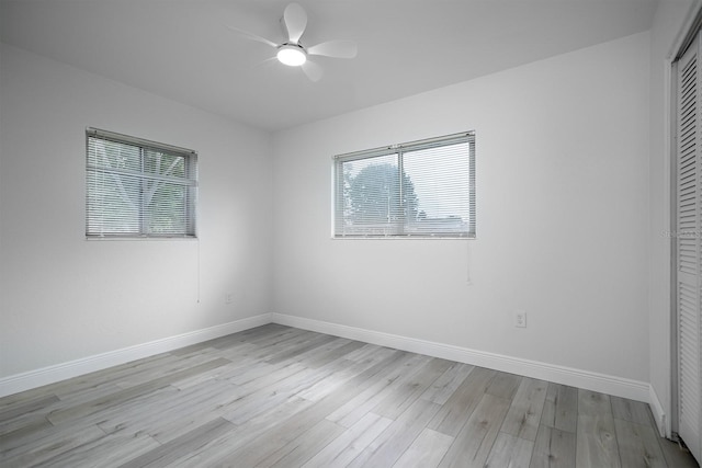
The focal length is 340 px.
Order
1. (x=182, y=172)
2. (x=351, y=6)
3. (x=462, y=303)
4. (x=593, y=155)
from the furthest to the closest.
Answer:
1. (x=182, y=172)
2. (x=462, y=303)
3. (x=593, y=155)
4. (x=351, y=6)

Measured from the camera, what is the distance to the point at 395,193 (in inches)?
138

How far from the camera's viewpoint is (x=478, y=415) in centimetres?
211

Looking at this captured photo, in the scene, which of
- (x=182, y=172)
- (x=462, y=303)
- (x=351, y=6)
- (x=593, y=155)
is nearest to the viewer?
(x=351, y=6)

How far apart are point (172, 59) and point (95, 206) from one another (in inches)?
55.9

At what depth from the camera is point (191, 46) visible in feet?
8.06

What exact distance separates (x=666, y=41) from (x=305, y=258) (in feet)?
11.6

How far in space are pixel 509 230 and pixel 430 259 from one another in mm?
740

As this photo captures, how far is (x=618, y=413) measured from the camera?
2.11 metres

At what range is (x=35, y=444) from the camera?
186cm

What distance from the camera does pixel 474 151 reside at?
3.00m

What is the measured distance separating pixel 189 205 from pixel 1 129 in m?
1.51

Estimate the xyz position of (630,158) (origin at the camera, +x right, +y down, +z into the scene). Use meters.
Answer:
(1.93, -0.52, 2.32)

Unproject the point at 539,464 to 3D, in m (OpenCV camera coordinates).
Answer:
(0.93, 1.14, 1.66)

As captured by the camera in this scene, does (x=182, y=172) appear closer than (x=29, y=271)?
No

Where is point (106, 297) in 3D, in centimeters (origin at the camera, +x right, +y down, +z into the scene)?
(-213, 55, 293)

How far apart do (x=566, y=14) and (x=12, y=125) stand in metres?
3.87

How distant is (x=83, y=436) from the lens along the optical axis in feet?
6.32

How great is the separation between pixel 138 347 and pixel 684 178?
417 cm

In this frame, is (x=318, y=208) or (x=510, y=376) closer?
(x=510, y=376)

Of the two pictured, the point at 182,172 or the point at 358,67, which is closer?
the point at 358,67

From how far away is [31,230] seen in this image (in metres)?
2.52

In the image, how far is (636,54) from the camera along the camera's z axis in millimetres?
2295
